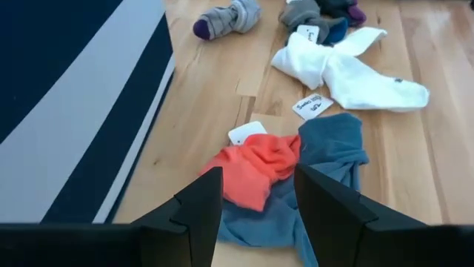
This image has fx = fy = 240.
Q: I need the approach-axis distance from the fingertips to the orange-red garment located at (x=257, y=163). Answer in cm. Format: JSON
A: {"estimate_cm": 12.7}
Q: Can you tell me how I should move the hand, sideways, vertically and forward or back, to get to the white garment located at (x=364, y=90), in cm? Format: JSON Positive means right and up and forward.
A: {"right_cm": 16.3, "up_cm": 0.2, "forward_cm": 23.5}
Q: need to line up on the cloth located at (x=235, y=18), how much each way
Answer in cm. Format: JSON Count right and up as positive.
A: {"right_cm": -1.7, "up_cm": 10.8}
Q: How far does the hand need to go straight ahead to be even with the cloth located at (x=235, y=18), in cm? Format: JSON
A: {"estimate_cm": 38.0}
